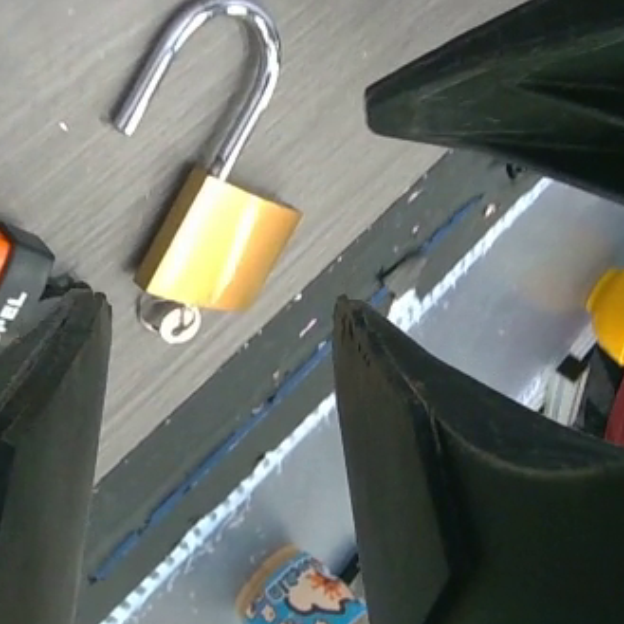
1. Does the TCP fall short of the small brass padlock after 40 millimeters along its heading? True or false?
True.
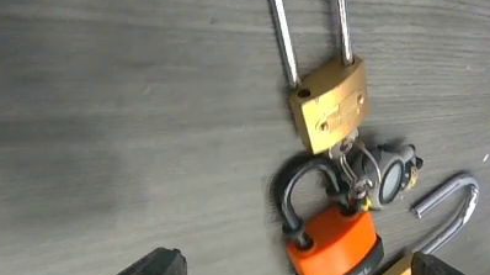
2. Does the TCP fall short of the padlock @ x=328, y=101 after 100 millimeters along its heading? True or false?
False.
